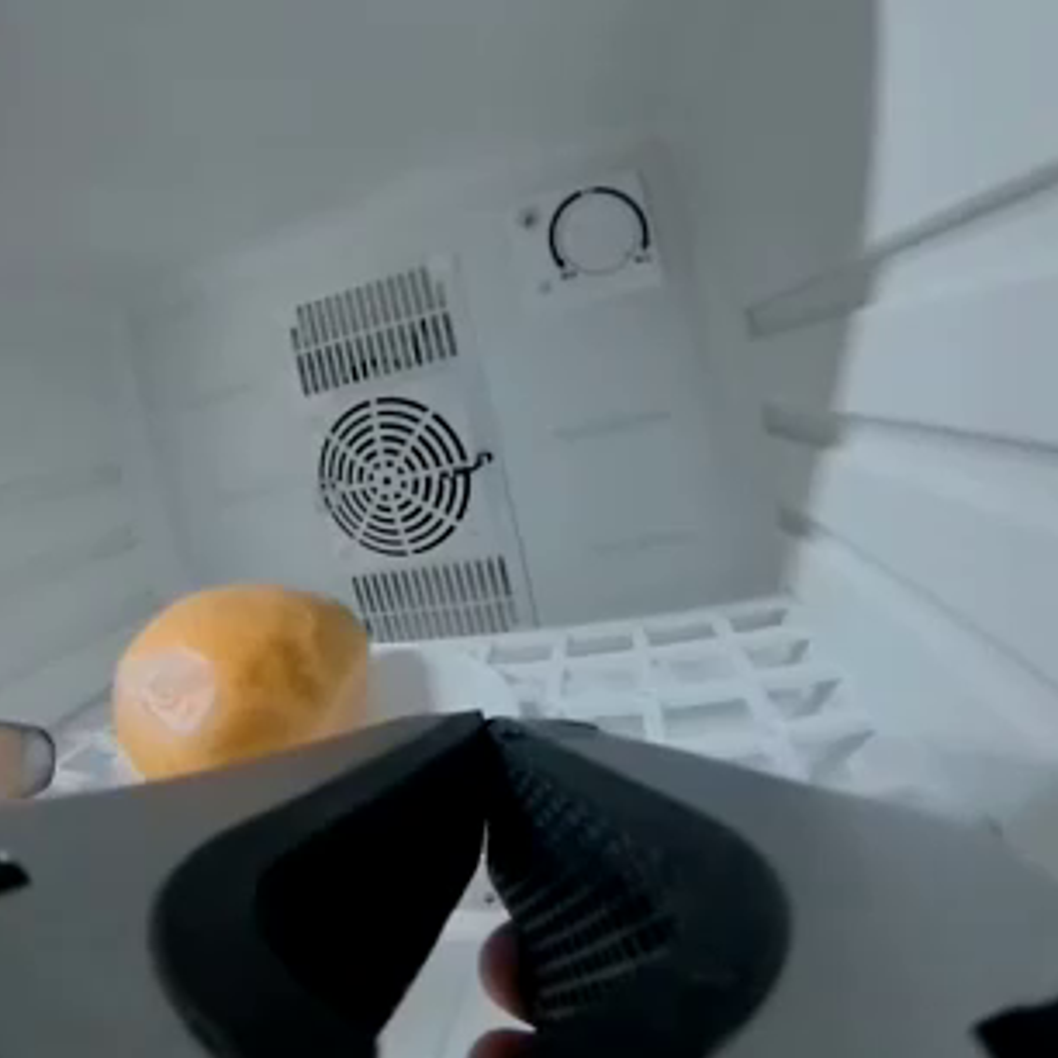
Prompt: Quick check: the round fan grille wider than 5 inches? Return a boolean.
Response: False

